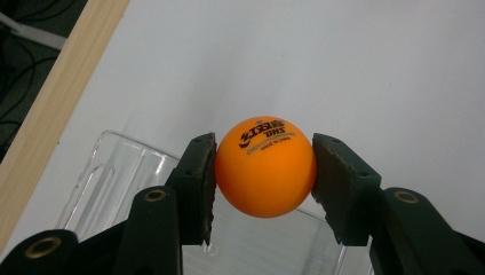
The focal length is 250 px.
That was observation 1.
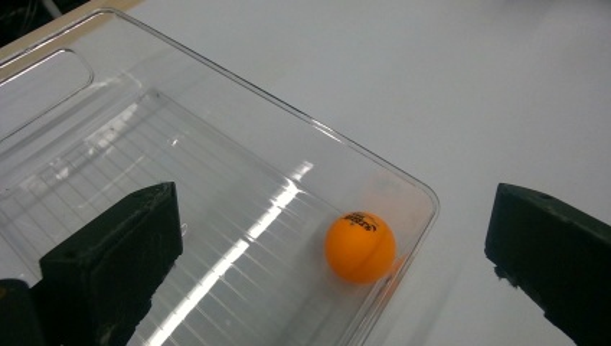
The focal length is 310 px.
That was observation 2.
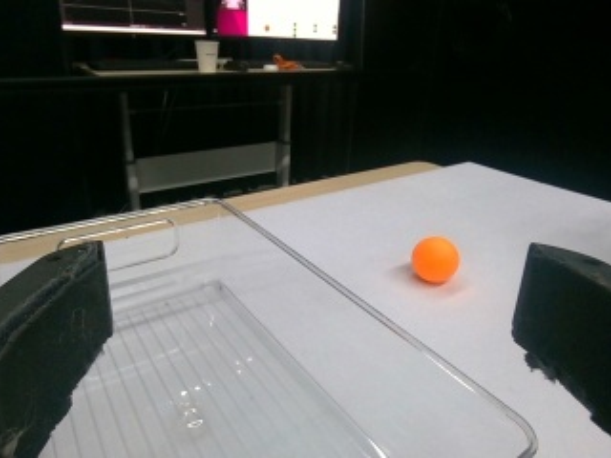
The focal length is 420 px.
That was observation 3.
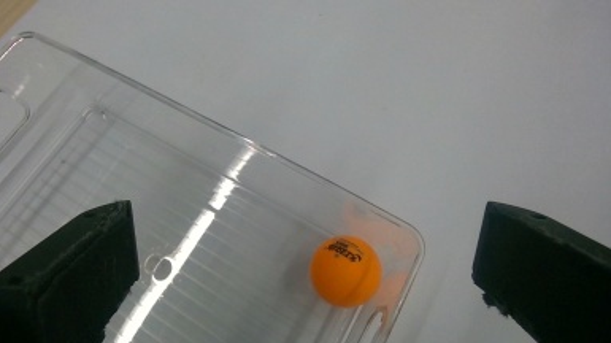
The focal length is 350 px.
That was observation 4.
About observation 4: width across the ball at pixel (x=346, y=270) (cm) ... 3.9
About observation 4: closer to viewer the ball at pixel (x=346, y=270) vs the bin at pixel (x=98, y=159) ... ball
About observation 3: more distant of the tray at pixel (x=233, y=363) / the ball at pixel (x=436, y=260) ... ball
